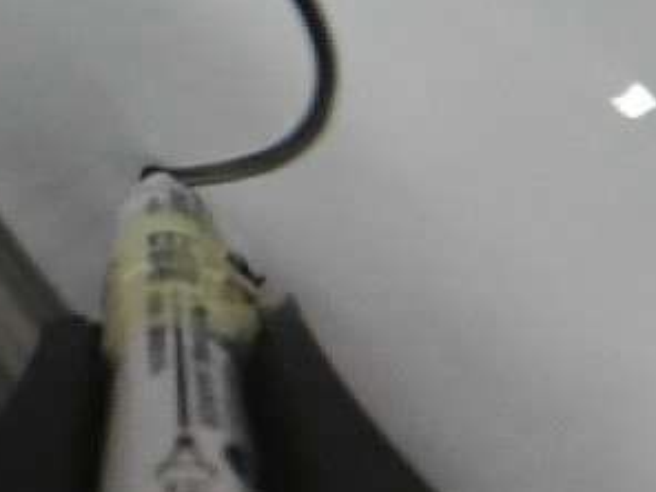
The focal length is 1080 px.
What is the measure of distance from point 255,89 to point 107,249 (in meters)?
0.043

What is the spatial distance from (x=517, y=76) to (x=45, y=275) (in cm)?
9.5

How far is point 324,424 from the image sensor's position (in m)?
0.094

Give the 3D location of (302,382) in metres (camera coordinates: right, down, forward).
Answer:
(-0.002, 0.012, 0.101)

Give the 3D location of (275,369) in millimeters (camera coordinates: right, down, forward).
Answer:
(-5, 11, 103)

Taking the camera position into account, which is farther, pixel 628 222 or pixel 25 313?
pixel 25 313

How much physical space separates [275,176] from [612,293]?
0.055 metres

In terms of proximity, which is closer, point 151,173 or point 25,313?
point 151,173

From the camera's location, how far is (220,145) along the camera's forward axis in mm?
184

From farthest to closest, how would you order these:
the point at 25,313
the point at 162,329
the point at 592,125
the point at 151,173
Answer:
the point at 25,313 > the point at 151,173 > the point at 592,125 > the point at 162,329

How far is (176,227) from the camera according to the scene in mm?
145

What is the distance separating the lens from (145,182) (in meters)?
0.175

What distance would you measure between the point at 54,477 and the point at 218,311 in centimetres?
4.1

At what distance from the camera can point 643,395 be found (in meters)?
0.171

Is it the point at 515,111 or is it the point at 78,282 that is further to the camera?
the point at 78,282

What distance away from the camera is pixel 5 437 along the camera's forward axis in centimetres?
8.8

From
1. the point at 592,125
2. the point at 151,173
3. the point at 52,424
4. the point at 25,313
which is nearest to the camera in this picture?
the point at 52,424

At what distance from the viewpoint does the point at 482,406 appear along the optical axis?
180 mm

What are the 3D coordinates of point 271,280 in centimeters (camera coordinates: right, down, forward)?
(-1.0, 0.6, 18.7)

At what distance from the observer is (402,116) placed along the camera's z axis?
0.172 metres

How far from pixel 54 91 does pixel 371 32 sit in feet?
0.201

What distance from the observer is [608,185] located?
16.4cm

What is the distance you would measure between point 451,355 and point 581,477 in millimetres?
25
